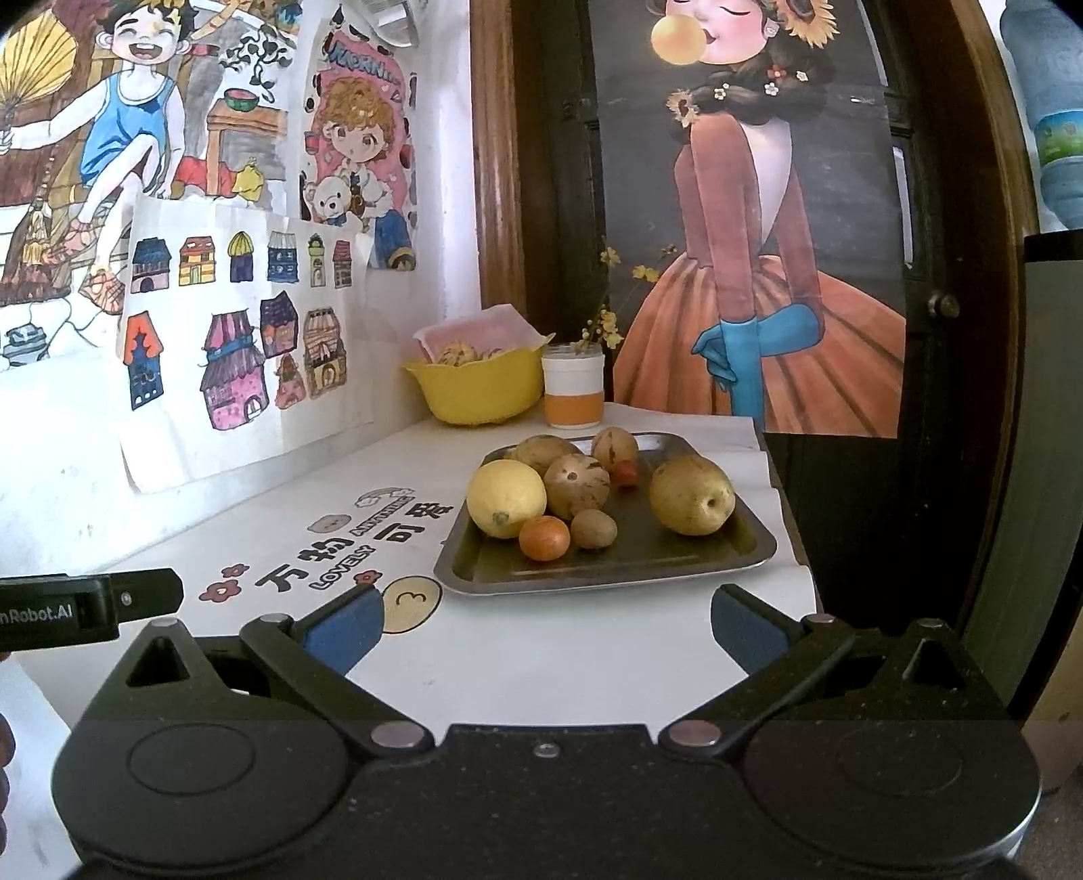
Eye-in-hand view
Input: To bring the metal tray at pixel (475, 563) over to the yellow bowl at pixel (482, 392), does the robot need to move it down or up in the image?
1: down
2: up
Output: 2
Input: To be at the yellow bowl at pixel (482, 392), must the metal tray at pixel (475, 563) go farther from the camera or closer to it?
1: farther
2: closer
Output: 1
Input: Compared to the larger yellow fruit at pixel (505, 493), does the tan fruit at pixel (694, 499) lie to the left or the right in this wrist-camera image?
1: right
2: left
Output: 1
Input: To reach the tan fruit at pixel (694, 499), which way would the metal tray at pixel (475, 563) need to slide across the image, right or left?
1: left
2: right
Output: 2
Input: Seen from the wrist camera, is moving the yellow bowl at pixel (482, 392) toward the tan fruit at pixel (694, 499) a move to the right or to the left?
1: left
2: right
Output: 2
